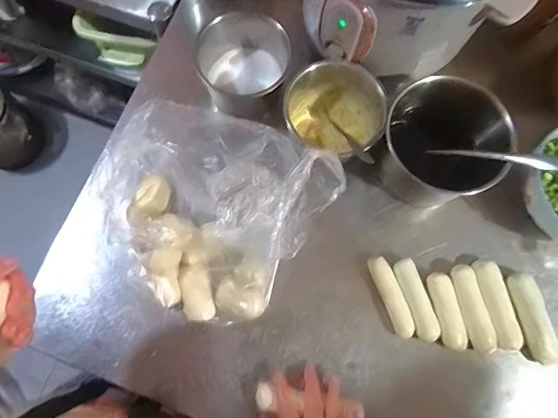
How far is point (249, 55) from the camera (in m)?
0.571
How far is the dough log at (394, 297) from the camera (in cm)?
53.3
